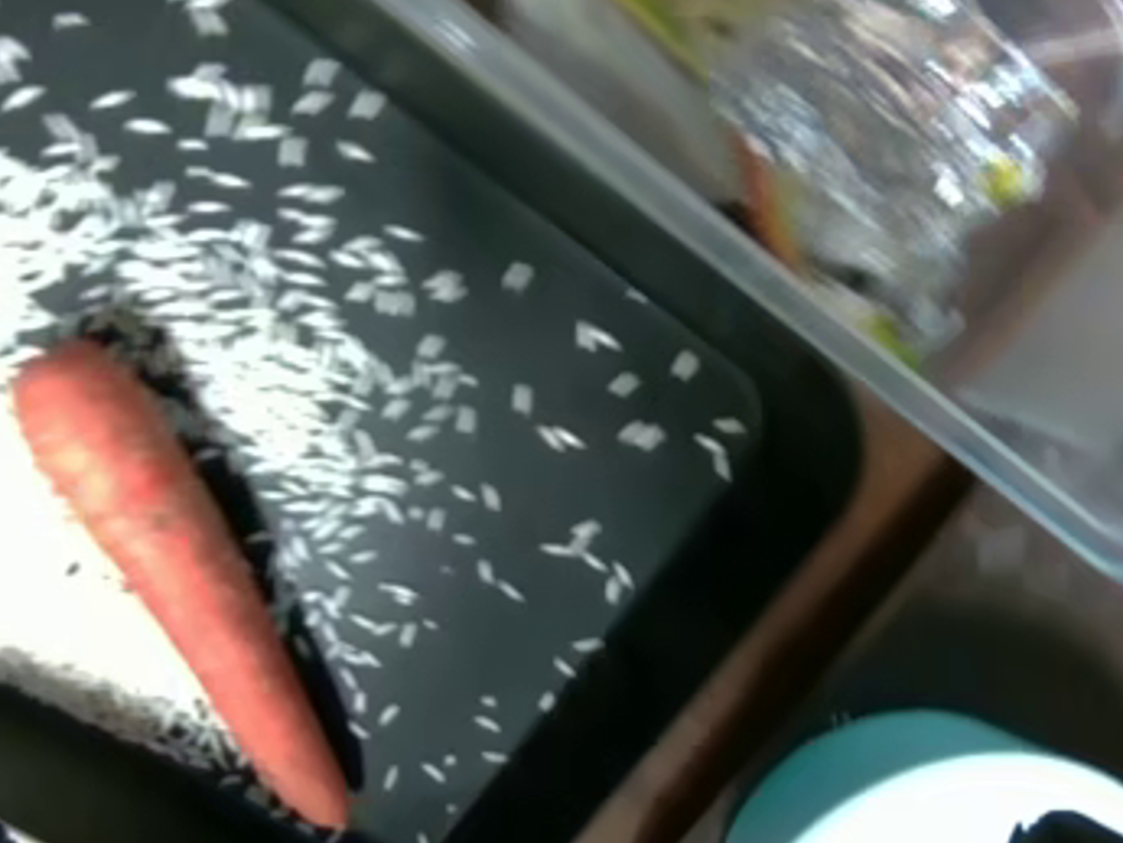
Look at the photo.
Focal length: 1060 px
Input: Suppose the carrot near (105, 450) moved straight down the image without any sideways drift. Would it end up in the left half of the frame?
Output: Yes
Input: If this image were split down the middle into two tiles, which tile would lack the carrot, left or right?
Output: Right
